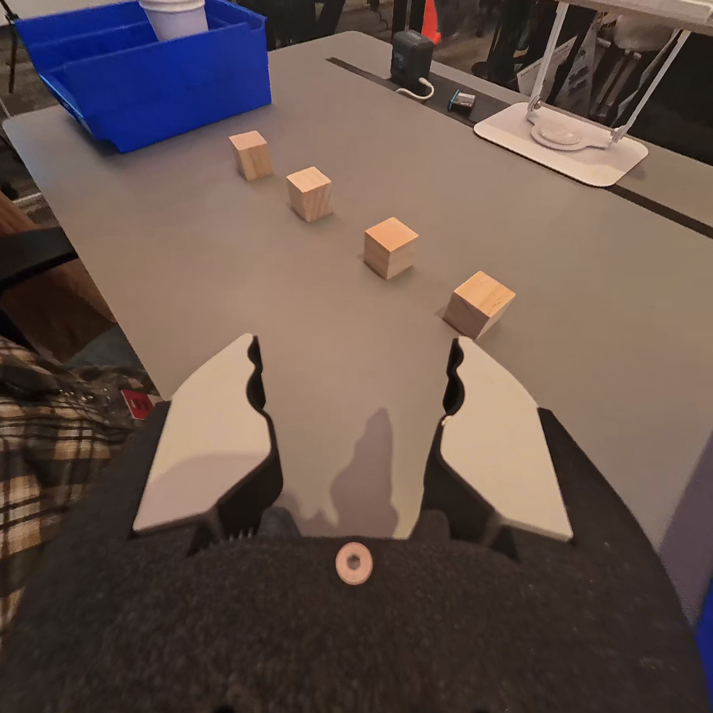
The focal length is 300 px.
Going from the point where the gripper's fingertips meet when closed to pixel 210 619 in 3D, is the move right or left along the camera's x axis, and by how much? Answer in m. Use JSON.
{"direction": "left", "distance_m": 0.021}

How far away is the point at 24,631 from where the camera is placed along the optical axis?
0.044 m

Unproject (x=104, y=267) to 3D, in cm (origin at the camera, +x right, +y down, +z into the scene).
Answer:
(-27.2, -9.6, 32.3)

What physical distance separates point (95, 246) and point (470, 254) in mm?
426

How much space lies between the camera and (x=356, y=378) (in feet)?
0.852

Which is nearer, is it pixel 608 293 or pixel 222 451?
pixel 222 451

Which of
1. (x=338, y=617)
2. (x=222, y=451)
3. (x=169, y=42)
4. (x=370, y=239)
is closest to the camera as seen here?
(x=338, y=617)

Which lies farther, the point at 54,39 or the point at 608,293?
the point at 54,39

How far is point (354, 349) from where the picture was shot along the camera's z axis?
0.275m

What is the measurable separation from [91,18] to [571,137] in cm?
75.5

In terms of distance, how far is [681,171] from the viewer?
1.412 ft

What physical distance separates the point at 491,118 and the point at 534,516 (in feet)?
2.101

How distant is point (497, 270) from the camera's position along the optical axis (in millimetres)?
327

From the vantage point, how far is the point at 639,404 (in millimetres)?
250

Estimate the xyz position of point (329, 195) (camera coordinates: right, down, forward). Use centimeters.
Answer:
(-3.2, -19.0, 35.5)

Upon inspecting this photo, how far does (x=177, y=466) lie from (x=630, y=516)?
0.097 m

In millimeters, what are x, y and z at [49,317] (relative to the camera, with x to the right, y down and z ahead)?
(-720, -91, 702)

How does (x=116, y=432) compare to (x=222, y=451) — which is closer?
(x=222, y=451)

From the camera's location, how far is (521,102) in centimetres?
53.6

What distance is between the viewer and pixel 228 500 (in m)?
0.062

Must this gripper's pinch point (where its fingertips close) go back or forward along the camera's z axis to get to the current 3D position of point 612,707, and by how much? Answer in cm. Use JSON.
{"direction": "back", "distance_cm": 10.7}

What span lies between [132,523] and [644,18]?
591mm

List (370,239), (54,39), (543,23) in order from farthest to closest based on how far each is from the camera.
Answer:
(543,23) > (54,39) > (370,239)

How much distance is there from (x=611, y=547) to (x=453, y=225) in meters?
0.374

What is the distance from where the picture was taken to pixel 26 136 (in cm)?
46.1

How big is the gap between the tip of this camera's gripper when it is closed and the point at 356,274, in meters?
0.196

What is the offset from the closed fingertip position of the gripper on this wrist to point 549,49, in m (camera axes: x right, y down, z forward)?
(0.270, -0.420, 0.274)
